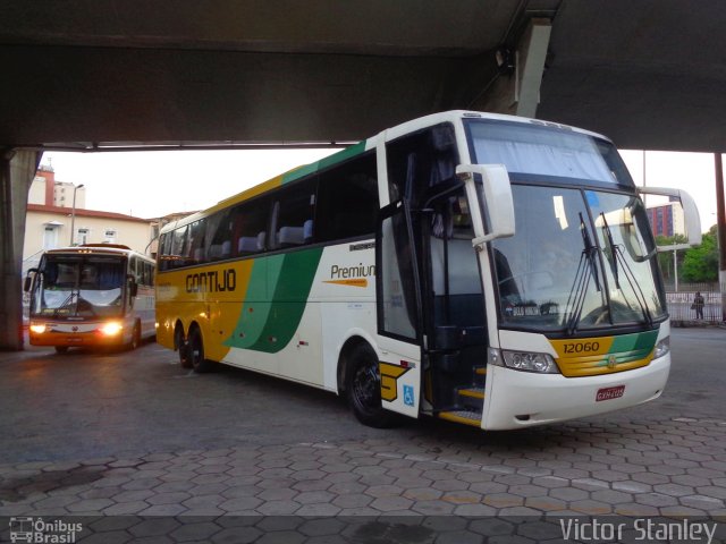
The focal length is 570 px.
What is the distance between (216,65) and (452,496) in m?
10.8

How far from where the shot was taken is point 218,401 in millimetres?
8727

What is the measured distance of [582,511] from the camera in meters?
4.06

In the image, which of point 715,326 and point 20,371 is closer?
point 20,371

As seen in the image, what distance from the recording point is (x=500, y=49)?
11227 millimetres

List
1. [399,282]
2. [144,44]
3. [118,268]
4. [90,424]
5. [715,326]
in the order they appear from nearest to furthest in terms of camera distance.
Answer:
1. [399,282]
2. [90,424]
3. [144,44]
4. [118,268]
5. [715,326]

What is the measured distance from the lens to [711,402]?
320 inches

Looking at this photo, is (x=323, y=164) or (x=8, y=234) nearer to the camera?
(x=323, y=164)

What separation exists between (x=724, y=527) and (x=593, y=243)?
263 centimetres

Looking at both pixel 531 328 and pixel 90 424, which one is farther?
pixel 90 424

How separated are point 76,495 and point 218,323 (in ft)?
20.5

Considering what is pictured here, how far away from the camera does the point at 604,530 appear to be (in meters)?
3.72

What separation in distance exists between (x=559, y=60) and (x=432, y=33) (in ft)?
9.97

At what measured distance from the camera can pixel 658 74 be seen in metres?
13.0

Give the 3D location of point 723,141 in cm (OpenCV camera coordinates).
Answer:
(1140, -415, 1817)

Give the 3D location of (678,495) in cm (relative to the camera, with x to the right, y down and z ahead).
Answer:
(239, 169, 434)

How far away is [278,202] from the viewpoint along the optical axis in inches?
350

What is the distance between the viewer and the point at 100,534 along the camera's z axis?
385 centimetres

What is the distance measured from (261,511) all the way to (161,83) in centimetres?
1146

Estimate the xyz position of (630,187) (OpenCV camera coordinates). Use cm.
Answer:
(284, -90, 611)

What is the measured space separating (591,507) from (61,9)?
10630mm

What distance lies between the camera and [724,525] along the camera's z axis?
12.4 feet

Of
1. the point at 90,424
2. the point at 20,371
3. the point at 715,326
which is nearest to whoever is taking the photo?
the point at 90,424
